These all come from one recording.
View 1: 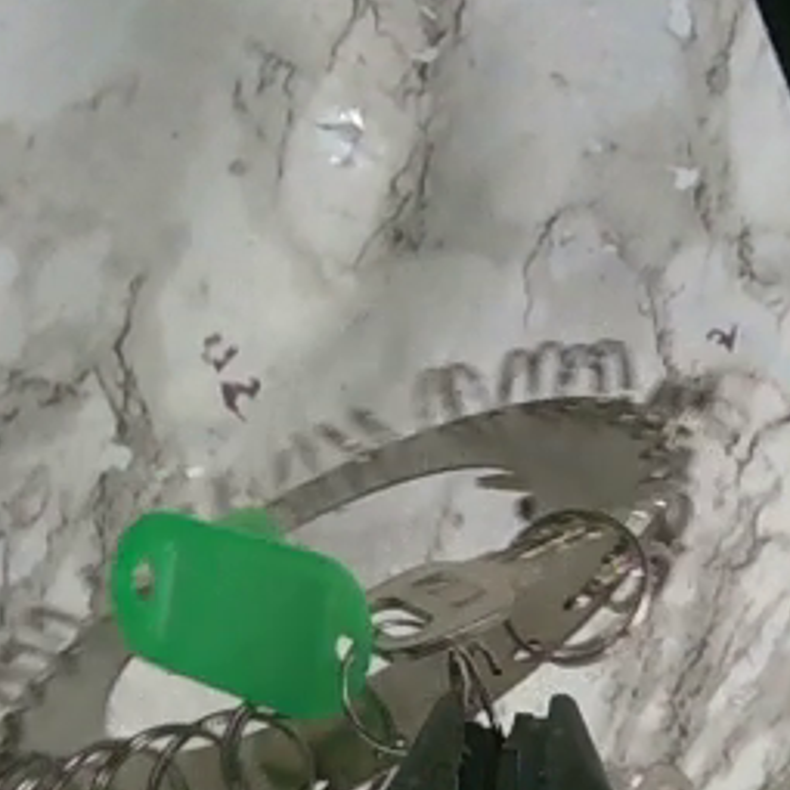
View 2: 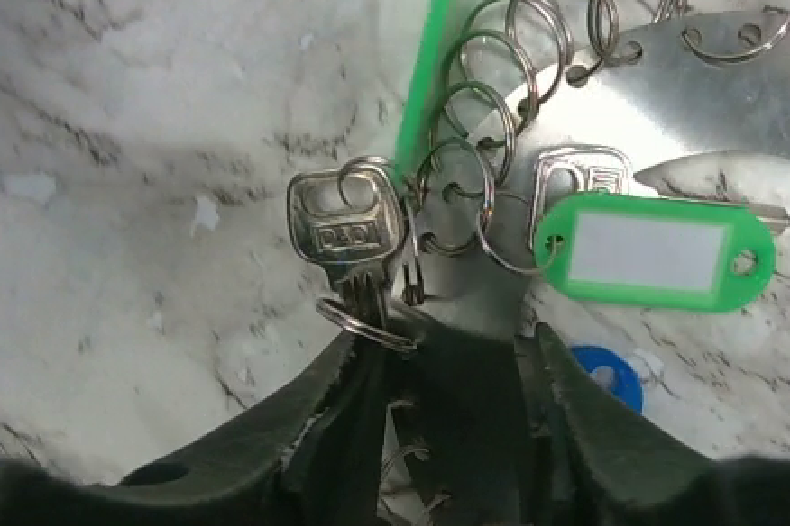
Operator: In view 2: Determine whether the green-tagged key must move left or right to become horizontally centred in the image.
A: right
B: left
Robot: B: left
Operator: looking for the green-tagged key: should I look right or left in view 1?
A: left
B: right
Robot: A: left
